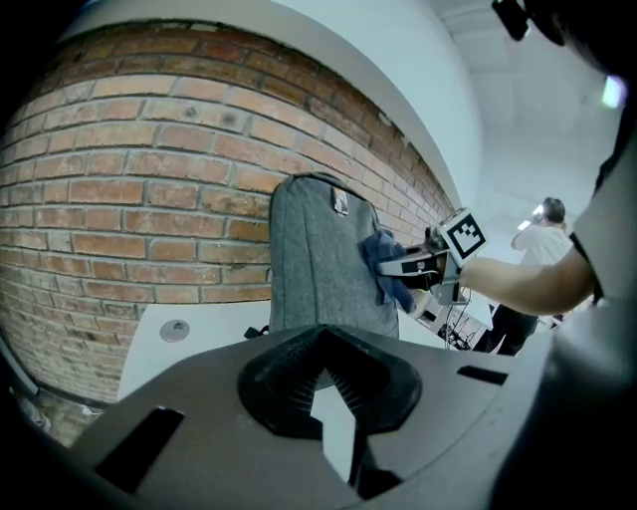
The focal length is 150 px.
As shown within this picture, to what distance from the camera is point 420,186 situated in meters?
0.68

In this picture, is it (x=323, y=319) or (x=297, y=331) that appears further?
(x=323, y=319)

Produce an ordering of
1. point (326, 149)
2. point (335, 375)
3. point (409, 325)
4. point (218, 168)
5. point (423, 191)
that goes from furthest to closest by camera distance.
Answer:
point (423, 191) → point (409, 325) → point (326, 149) → point (218, 168) → point (335, 375)

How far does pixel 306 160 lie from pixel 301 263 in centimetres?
28.4

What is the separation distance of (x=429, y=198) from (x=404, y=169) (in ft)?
1.23

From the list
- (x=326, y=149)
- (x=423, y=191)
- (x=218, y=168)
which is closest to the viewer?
(x=218, y=168)

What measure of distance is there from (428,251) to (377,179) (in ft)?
1.27

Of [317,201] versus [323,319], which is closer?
[323,319]

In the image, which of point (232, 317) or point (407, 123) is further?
point (407, 123)

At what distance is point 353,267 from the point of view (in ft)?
0.83

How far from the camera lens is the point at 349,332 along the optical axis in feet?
0.30

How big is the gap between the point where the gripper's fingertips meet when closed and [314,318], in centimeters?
8.5

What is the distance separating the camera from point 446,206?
1.02 metres

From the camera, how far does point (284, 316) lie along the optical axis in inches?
7.47

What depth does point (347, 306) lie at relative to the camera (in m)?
0.21

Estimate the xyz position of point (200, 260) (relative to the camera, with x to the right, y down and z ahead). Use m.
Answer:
(-0.279, 0.018, 0.290)

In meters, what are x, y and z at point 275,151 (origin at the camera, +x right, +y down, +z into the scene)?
(-0.107, -0.233, 0.300)

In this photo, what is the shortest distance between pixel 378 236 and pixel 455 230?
0.13 meters

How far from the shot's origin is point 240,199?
299 mm

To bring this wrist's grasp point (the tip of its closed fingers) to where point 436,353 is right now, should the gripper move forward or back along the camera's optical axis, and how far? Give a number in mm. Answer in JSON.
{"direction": "back", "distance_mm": 54}

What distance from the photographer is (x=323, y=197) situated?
323 mm

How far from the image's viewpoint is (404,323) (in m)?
0.46

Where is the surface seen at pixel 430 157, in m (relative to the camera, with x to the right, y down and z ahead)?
(0.485, -0.424, 0.514)

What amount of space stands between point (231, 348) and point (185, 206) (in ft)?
1.07

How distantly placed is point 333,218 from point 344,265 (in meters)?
0.11

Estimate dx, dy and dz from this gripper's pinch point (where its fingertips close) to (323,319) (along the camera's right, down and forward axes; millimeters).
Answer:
(-5, 35, 79)

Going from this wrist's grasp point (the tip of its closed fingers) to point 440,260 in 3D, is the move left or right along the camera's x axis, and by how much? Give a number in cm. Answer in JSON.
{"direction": "right", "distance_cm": 17.8}
